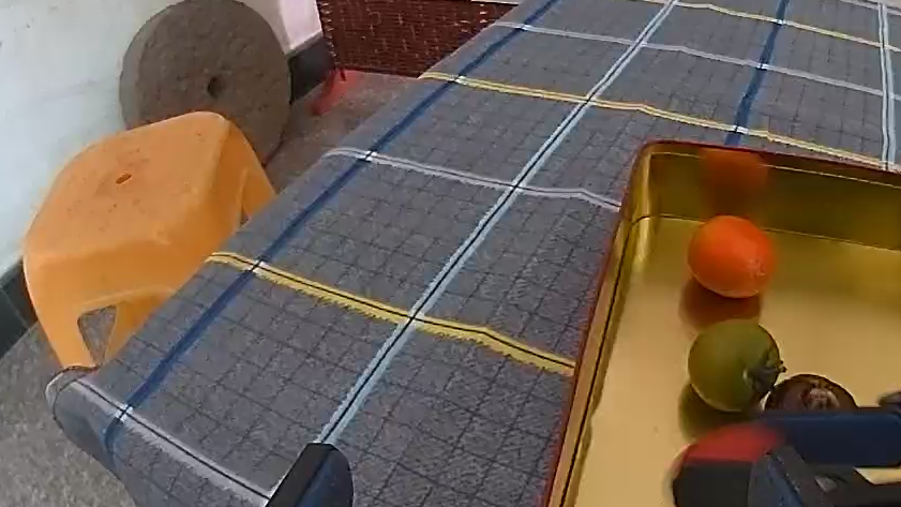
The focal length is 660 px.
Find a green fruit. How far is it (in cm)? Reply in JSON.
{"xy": [732, 362], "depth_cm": 24.0}
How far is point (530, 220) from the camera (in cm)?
35.1
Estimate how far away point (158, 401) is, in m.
0.270
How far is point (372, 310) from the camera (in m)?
0.311
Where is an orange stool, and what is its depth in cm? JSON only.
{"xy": [136, 212], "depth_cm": 65.7}
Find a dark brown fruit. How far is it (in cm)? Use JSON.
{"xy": [802, 391], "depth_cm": 23.2}
